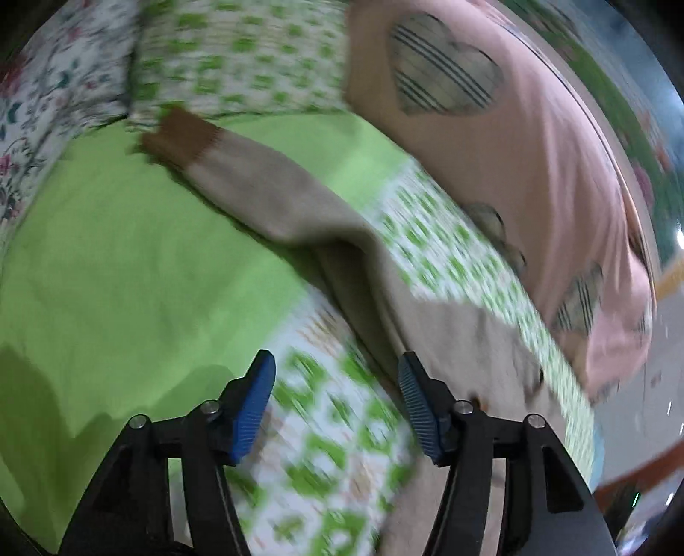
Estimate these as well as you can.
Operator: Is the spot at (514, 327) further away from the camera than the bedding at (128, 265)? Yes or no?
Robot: yes
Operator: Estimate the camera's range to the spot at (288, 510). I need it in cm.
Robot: 12.9
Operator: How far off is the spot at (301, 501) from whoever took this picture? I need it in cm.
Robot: 13.8
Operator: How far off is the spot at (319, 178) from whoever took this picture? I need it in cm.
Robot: 31.8
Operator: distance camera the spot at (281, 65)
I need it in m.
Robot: 0.267
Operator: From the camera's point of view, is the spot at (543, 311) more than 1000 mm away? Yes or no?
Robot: no
